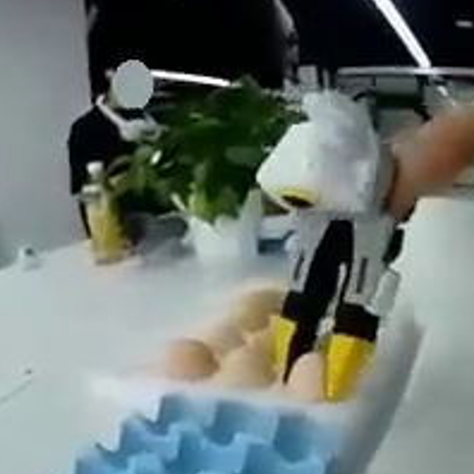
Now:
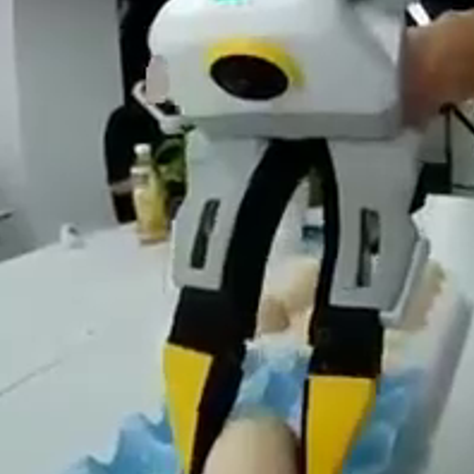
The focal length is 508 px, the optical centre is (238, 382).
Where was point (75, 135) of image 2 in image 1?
[41, 143]
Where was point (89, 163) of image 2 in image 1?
[54, 173]
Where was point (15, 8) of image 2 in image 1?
out of view
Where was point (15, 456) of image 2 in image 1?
out of view
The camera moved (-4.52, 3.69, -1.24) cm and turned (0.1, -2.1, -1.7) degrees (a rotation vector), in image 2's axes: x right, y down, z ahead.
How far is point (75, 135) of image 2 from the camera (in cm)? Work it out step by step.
Match in image 1: (41, 143)
Lens distortion: too large to triangulate
Estimated depth ≈ 300.3 cm
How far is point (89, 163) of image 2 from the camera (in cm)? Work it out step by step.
Match in image 1: (54, 173)
Lens distortion: too large to triangulate
Estimated depth ≈ 314.7 cm
